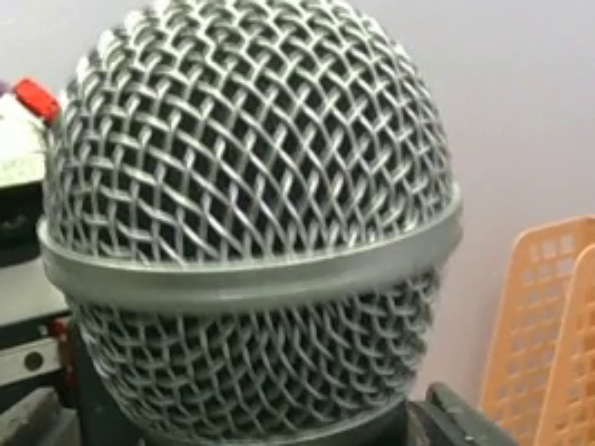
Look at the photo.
Which is further off, the spot at <21, 357> or the spot at <593, 68>?
=> spot at <593, 68>
Which is further off, the spot at <471, 16> or the spot at <125, 197>?
=> spot at <471, 16>
How far do you reckon the spot at <21, 357> is from the spot at <593, 68> in cm?
=> 73.2
Determine the distance from the spot at <471, 16> to the spot at <125, 197>. Answer in cm.
=> 74.4
